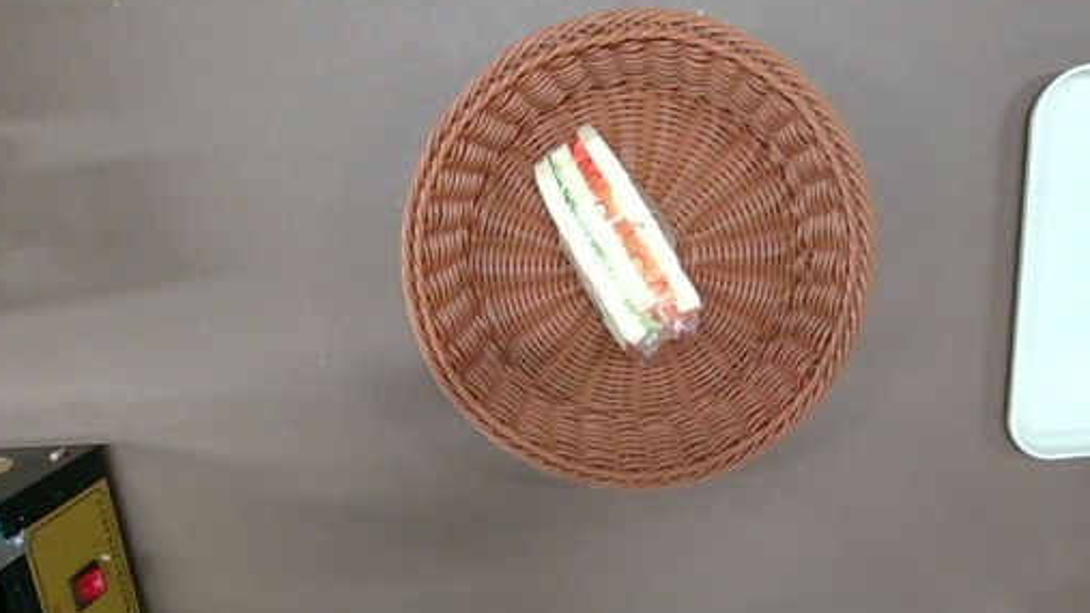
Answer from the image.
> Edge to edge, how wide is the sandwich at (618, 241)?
Probably around 5.3 cm.
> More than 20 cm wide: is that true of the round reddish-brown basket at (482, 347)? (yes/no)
Yes.
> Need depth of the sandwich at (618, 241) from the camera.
46.7 cm.
